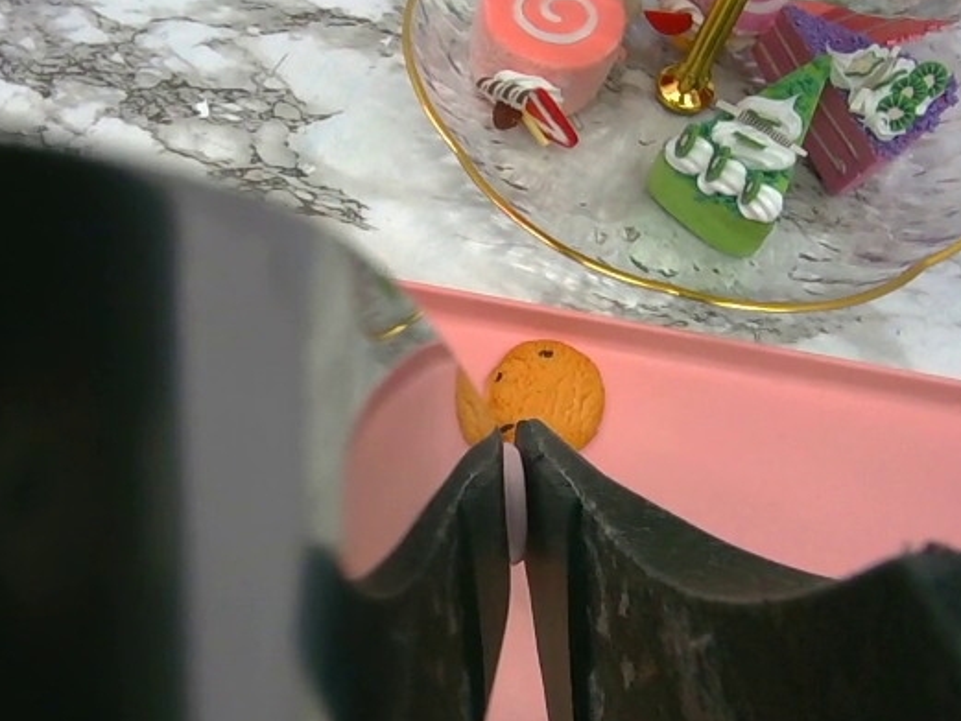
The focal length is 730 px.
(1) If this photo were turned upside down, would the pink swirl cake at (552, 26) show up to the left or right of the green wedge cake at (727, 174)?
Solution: right
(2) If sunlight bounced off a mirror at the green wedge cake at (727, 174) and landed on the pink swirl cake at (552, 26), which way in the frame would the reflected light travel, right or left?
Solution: left
